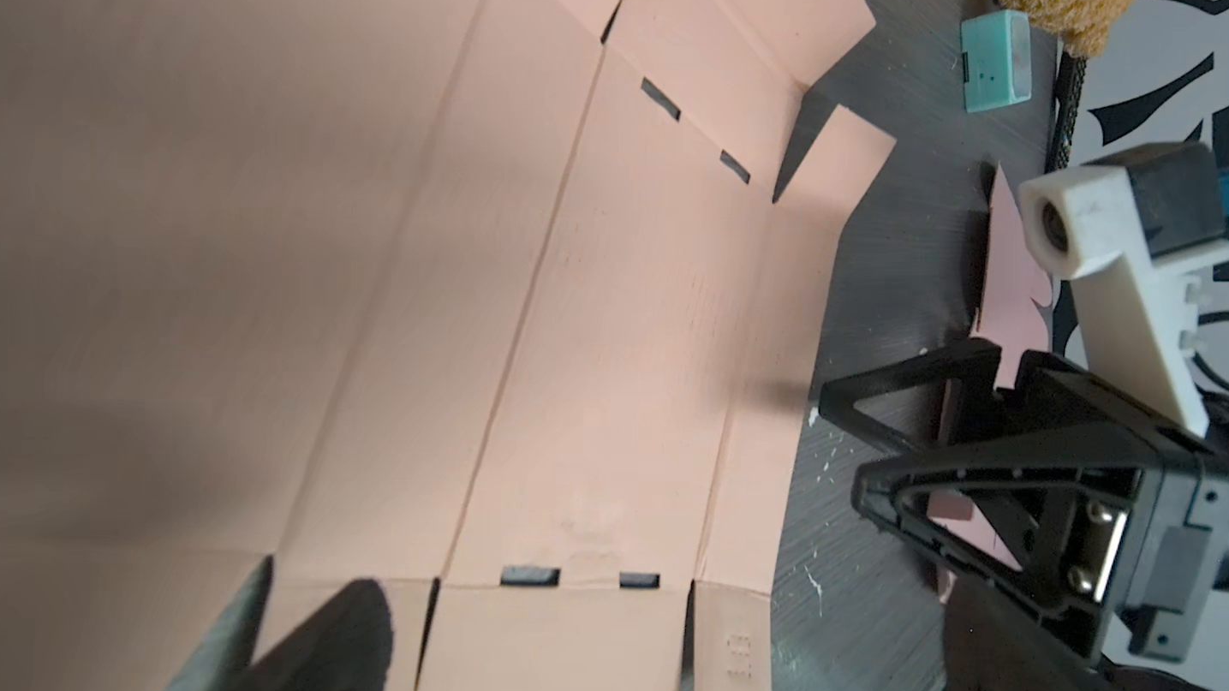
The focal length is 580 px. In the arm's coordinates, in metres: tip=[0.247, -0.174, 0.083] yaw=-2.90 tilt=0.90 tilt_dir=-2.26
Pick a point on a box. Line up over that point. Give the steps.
Box: at (315, 265)
Where the gripper would land: (448, 508)
Offset right in the picture ~ -0.031 m
Offset up in the picture ~ 0.056 m
Picture right, in the arm's axes = (cos(yaw), sin(yaw)) = (cos(-2.90), sin(-2.90)) = (-0.971, -0.239)
Picture up, in the arm's axes = (-sin(yaw), cos(yaw)) = (0.239, -0.971)
Move = offset right * picture right + offset up * picture up = -0.031 * (-0.971, -0.239) + 0.056 * (0.239, -0.971) = (0.043, -0.047) m
Goal = tip + move = (0.247, -0.174) + (0.043, -0.047) = (0.290, -0.221) m
Distance to move = sqrt(0.043**2 + (-0.047)**2) = 0.064 m
Already lined up (within 0.02 m)? 0.064 >= 0.02, so no
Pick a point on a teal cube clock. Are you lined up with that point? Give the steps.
Teal cube clock: at (994, 40)
Where the gripper would land: (448, 508)
Offset right in the picture ~ 0.375 m
Offset up in the picture ~ 0.214 m
Picture right, in the arm's axes = (cos(yaw), sin(yaw)) = (cos(-2.90), sin(-2.90)) = (-0.971, -0.239)
Picture up, in the arm's axes = (-sin(yaw), cos(yaw)) = (0.239, -0.971)
Move = offset right * picture right + offset up * picture up = 0.375 * (-0.971, -0.239) + 0.214 * (0.239, -0.971) = (-0.313, -0.297) m
Goal = tip + move = (0.247, -0.174) + (-0.313, -0.297) = (-0.066, -0.471) m
Distance to move = sqrt((-0.313)**2 + (-0.297)**2) = 0.431 m
Lined up (within 0.02 m)? 0.431 >= 0.02, so no
